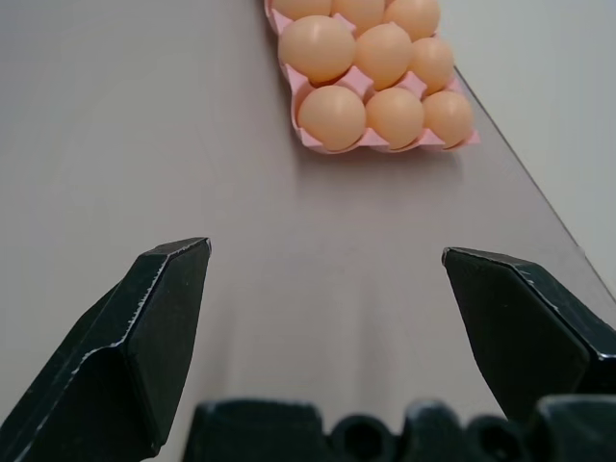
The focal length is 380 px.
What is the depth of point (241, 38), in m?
0.281
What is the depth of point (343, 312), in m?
0.203
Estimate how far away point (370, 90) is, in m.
0.252
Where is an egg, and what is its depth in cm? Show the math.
Position in the image: (332, 113)
Opposite edges: (309, 94), (360, 137)
Span in pixels = sqrt((360 - 309)^2 + (137 - 94)^2) = 67 px
True span ≈ 4.0 cm
Depth = focal length * true span / span in pixels = 380 * 4.0 / 67 = 22.7 cm
